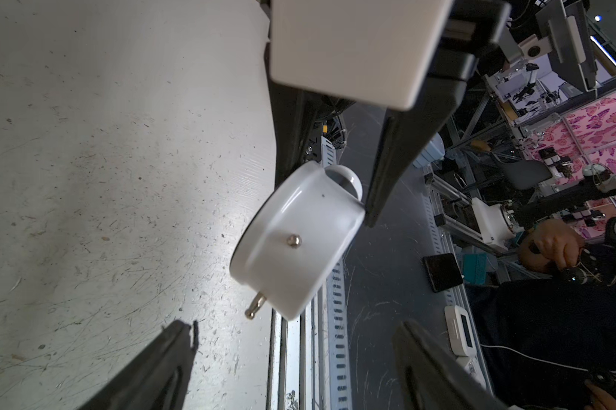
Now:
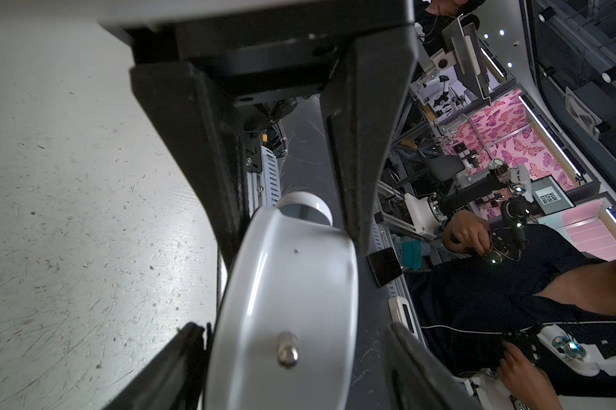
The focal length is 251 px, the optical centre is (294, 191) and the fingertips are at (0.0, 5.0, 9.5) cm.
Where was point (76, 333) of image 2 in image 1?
[166, 279]
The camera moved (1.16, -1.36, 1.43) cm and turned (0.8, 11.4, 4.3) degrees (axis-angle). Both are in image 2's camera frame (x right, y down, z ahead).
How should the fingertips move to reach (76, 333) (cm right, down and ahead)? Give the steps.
Match in image 1: (166, 279)
Lens distortion: small
With the camera's turn undone = (166, 279) rotated by (-0.8, -11.4, -4.3) degrees = (103, 308)
Parallax in x = 103 - 76 = 27 px
Pixels from centre = 103 - 294 = -191 px
Depth = (focal length * move right - pixels from centre * move ahead) / parallax = (251 * 1.16 - (-191) * 1.43) / 27 = (291.16 - (-273.13)) / 27 = 564.29 / 27 = 20.9 cm
Right of the camera: about -18.3 cm
Down from the camera: about 11.1 cm
Offset = (right, down, depth) - fingertips = (-18.3, 11.1, 20.9) - (0.0, 5.0, 9.5) = (-18.3, 6.1, 11.4) cm
Between the fingers? no
